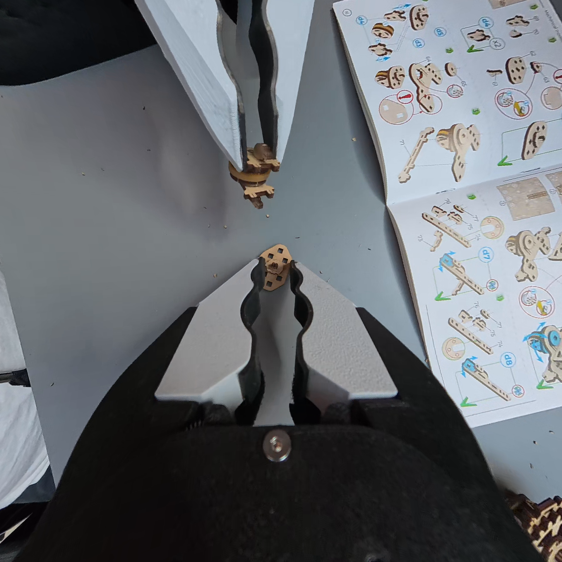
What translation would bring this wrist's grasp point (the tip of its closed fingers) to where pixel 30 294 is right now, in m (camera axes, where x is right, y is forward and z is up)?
(-0.169, 0.008, -0.023)

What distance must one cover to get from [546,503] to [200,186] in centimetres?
27.4

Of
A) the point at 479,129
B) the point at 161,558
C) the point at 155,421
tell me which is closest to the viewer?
the point at 161,558

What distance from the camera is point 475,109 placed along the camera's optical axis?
0.501 feet

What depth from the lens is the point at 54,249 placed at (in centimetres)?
16.3

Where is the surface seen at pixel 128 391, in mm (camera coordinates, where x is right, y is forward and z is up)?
(-42, 64, -30)

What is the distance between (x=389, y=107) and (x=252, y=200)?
0.12 metres

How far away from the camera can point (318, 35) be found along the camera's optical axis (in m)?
0.17

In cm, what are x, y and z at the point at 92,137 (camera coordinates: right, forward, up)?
(-13.4, 16.8, 10.2)

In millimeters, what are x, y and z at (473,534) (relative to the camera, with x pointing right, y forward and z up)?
(32, 39, -42)

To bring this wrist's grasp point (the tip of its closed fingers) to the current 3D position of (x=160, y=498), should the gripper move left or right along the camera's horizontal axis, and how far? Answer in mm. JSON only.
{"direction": "left", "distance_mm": 20}

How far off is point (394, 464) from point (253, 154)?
117mm

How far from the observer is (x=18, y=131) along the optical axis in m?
0.17

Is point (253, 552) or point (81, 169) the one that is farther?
point (81, 169)

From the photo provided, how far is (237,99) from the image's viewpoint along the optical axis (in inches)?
3.51

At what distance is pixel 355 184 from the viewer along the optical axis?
0.16 metres

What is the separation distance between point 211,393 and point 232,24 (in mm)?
242

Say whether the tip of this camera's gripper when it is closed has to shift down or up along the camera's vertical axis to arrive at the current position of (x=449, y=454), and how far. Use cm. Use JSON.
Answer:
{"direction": "down", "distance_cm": 5.1}

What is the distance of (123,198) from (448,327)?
23.6cm

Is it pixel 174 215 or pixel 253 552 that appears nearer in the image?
pixel 253 552

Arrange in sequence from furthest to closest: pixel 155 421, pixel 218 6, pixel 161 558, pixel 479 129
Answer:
1. pixel 479 129
2. pixel 218 6
3. pixel 155 421
4. pixel 161 558

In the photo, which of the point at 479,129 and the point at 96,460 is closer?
the point at 96,460

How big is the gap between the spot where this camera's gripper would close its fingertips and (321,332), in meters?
0.08

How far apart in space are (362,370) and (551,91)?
227mm

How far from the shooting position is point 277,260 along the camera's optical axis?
0.513ft

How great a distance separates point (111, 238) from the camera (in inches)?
6.43

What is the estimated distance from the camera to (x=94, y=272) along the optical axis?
162 mm
